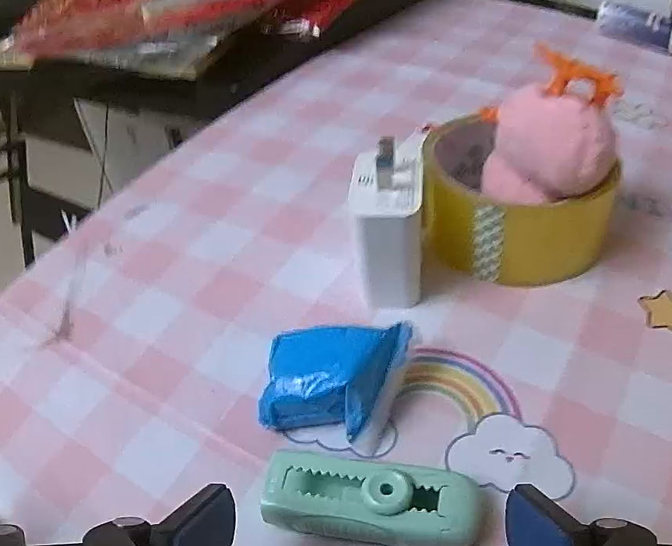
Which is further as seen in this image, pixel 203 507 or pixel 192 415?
pixel 192 415

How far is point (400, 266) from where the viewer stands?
22.9cm

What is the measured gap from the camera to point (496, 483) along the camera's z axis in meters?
0.183

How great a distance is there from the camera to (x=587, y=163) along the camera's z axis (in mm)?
211

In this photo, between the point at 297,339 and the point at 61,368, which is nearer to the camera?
the point at 297,339

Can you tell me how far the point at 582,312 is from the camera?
234mm

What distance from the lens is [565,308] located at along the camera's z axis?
236 mm

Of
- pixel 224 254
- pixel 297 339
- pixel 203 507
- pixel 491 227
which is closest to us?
pixel 203 507

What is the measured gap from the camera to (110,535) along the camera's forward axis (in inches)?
3.40

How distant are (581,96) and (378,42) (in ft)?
0.926

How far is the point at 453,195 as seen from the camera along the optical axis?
0.765ft

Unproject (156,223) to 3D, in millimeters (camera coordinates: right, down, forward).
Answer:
(-99, -29, 312)

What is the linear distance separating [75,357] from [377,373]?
0.143 m

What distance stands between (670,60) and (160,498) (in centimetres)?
50.9

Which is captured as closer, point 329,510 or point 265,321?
point 329,510

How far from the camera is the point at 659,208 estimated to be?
0.926ft

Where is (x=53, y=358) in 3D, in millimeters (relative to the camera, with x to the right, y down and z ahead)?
(-133, 36, 248)

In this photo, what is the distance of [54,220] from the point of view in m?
1.092

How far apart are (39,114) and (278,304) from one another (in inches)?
87.04

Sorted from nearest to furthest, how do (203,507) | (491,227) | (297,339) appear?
(203,507), (297,339), (491,227)

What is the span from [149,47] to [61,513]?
31.7 centimetres

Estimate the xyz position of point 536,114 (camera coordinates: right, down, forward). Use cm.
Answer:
(8.1, -6.7, 22.4)

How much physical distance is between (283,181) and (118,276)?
104 millimetres
